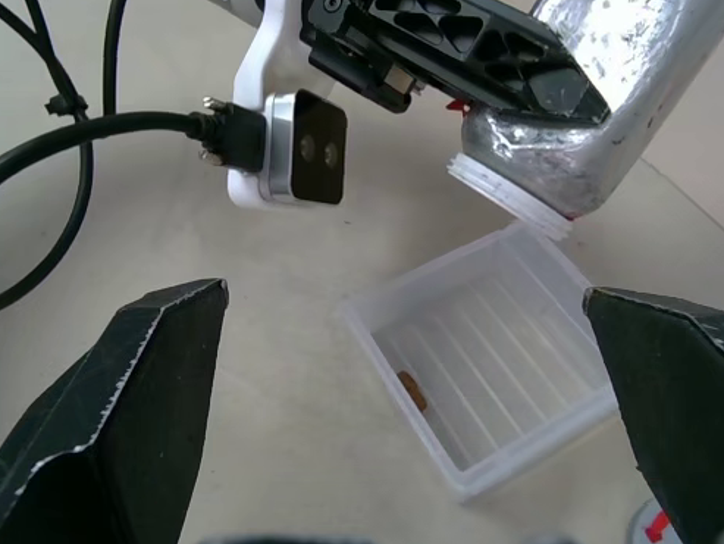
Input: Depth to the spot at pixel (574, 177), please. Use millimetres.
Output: 159 millimetres
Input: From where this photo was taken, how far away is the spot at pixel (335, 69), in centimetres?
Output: 19.0 centimetres
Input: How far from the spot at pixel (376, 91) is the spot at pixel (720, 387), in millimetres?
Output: 151 millimetres
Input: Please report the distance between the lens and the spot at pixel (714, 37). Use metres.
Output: 0.150 metres
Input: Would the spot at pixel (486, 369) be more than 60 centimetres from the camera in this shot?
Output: no
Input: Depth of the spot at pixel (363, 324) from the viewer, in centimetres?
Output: 29.0 centimetres
